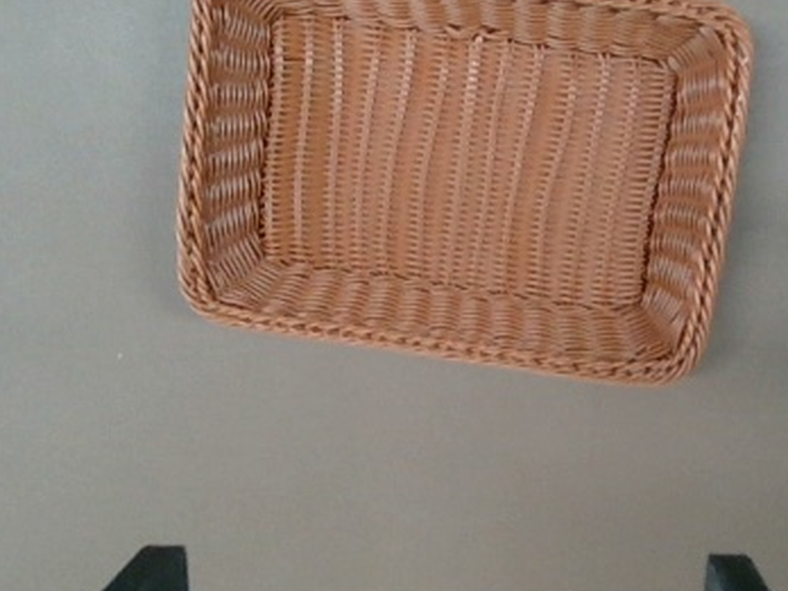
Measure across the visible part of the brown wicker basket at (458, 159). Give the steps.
Real span ≈ 34.3 cm
Edge pixels: (186, 121), (730, 199)
Apparent span = sqrt((730 - 186)^2 + (199 - 121)^2) = 550 px
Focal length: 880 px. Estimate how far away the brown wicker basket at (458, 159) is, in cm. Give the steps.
Depth = focal length * real span / apparent span = 880 * 34.3 / 550 = 54.9 cm
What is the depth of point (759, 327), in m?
0.624
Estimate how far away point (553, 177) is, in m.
0.605
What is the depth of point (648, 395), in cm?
63.5
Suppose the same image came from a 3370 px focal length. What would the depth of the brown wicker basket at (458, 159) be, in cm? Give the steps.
Depth = focal length * real span / apparent span = 3370 * 34.3 / 550 = 210.2 cm
